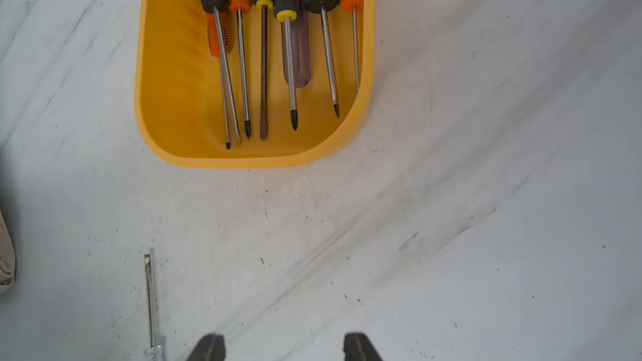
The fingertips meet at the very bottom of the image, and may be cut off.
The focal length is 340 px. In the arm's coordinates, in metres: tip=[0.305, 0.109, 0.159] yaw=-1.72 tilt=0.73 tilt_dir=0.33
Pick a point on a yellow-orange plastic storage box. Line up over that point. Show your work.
Yellow-orange plastic storage box: at (176, 84)
Spot straight below the gripper: (369, 278)
Error right in the picture ≈ -0.138 m
Error up in the picture ≈ 0.133 m
Picture right, in the arm's axes = (cos(yaw), sin(yaw)) = (cos(-1.72), sin(-1.72)) = (-0.149, -0.989)
Picture up, in the arm's axes = (-sin(yaw), cos(yaw)) = (0.989, -0.149)
Move = error right · picture right + error up · picture up = -0.138 · (-0.149, -0.989) + 0.133 · (0.989, -0.149) = (0.152, 0.117) m
Target = tip + move = (0.305, 0.109) + (0.152, 0.117) = (0.457, 0.226) m
Distance to move = √(0.152² + 0.117²) = 0.192 m
Lined up before moving (within 0.02 m)? 0.192 ≥ 0.02, so no
